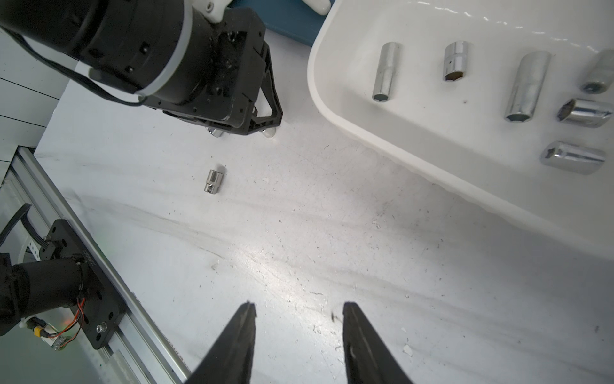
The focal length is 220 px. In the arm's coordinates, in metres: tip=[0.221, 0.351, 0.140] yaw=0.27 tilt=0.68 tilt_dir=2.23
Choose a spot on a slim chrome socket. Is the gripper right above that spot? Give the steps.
Slim chrome socket: pixel (536, 61)
Going straight down, the gripper lands at: (338, 267)
Gap right in the image ≈ 0.166 m
Gap up in the image ≈ 0.161 m
Image right, in the arm's axes = (cos(yaw), sin(yaw)) = (cos(0.27), sin(0.27)) = (0.964, 0.267)
Image up, in the arm's axes = (-sin(yaw), cos(yaw)) = (-0.267, 0.964)
Move = gap right × image right + gap up × image up = 0.166 × (0.964, 0.267) + 0.161 × (-0.267, 0.964) = (0.117, 0.200) m
Goal = tip + move = (0.221, 0.351) + (0.117, 0.200) = (0.338, 0.551) m
Distance to move = √(0.117² + 0.200²) = 0.232 m
Lined up (within 0.02 m)? 0.232 ≥ 0.02, so no
